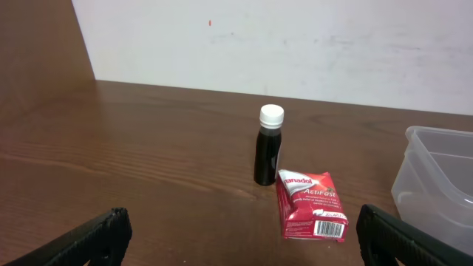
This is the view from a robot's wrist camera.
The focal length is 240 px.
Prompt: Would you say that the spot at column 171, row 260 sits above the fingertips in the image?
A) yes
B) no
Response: B

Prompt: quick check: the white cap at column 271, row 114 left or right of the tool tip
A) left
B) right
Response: B

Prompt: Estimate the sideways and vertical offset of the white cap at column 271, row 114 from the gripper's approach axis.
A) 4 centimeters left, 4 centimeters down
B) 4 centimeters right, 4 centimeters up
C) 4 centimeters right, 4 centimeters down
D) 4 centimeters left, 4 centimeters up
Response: C

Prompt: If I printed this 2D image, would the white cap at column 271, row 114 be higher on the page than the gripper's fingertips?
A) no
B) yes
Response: B

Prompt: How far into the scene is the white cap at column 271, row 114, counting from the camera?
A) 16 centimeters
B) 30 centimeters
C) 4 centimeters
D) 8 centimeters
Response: B

